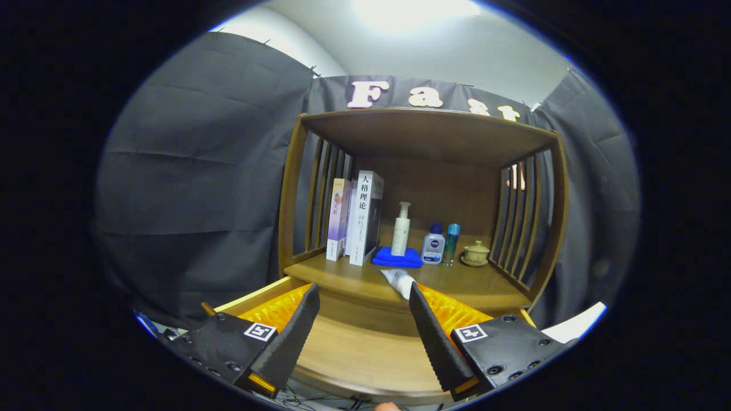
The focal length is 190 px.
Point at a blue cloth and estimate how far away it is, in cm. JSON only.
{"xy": [409, 261], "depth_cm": 47.1}
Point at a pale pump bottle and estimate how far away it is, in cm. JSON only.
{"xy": [402, 224], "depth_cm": 52.7}
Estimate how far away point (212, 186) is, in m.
0.60
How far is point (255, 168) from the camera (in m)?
0.80
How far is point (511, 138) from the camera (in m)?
0.29
